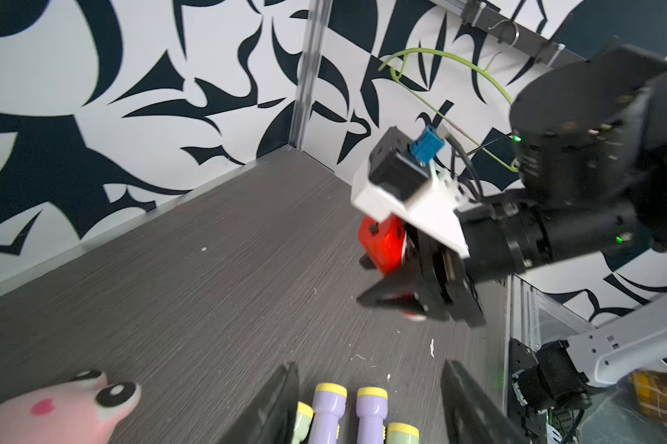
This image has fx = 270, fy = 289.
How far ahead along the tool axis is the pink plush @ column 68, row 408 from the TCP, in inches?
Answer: 3.4
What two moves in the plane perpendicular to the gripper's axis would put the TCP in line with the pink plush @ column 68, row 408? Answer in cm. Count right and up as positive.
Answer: -27.6, -16.3
